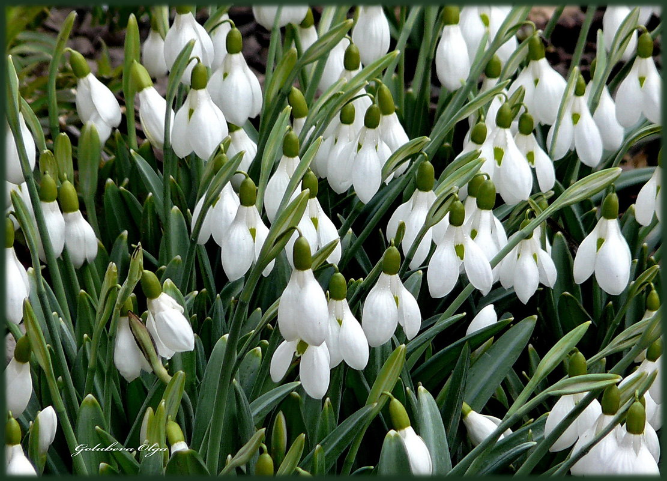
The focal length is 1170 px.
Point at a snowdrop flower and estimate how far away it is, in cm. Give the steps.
Pixel: (415, 216)
Opposite edges: (409, 266), (427, 160)
Span in pixels = sqrt((427 - 409)**2 + (266 - 160)**2) = 108 px
Real span ~ 3.3 cm
Distance from the camera = focal length * real span / span in pixels = 1170 * 3.3 / 108 = 35.8 cm
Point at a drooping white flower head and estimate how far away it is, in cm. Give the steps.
Pixel: (244, 236)
Opposite edges: (239, 277), (251, 179)
Span in pixels = sqrt((251 - 239)**2 + (277 - 179)**2) = 99 px
Real span ~ 2.9 cm
Distance from the camera = focal length * real span / span in pixels = 1170 * 2.9 / 99 = 34.3 cm
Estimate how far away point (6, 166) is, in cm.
33.7
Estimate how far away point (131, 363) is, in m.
0.322
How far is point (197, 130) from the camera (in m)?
0.363
